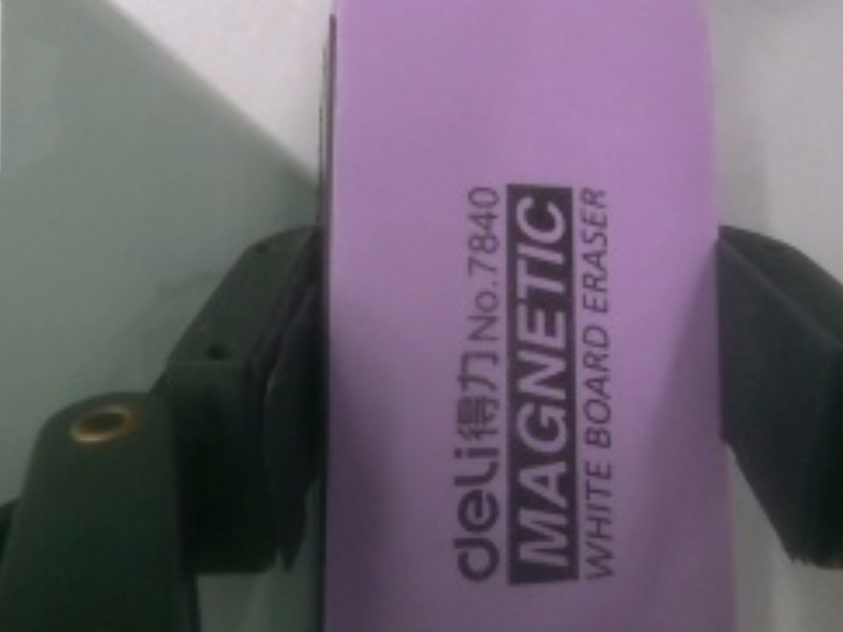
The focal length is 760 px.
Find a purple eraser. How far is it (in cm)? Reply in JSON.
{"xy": [529, 539], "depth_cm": 7.8}
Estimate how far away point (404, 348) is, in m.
0.077
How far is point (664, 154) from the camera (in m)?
0.087
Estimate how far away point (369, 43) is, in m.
0.083
